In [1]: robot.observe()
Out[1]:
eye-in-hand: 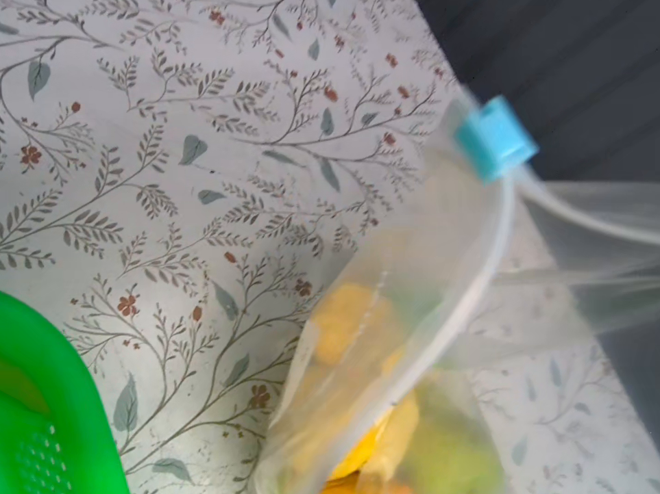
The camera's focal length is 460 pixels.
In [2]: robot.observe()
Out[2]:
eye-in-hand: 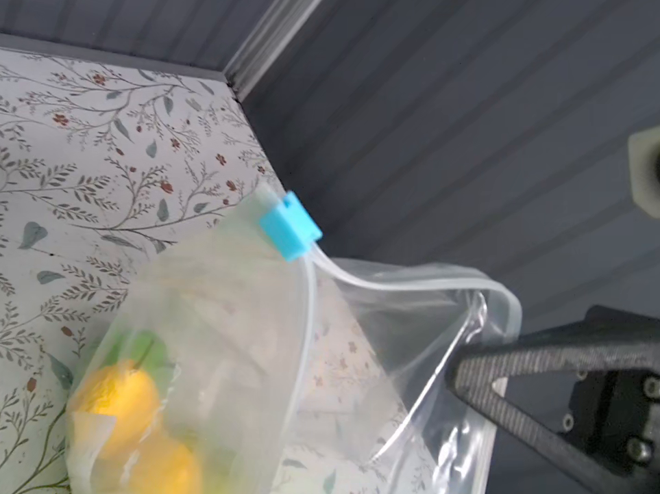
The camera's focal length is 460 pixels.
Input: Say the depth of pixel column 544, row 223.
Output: Looks like 595 millimeters.
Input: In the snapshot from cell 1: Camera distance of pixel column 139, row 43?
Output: 360 millimeters, roughly.
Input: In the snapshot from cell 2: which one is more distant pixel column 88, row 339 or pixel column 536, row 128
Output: It would be pixel column 536, row 128.
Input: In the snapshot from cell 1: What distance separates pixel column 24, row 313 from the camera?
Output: I'd say 159 millimeters.
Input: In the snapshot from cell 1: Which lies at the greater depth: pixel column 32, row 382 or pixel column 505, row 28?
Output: Farther: pixel column 505, row 28
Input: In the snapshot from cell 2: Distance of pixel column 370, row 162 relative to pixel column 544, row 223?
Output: Just about 229 millimeters.
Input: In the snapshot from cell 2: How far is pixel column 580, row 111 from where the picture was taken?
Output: 565 millimeters, roughly.
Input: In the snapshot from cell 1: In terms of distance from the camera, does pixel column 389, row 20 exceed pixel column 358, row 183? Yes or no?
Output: yes
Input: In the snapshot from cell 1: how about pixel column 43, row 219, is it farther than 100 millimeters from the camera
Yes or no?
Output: yes
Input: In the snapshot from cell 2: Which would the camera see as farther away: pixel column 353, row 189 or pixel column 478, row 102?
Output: Probably pixel column 353, row 189.
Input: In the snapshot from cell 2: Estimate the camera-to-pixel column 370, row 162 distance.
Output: Roughly 693 millimeters from the viewpoint.
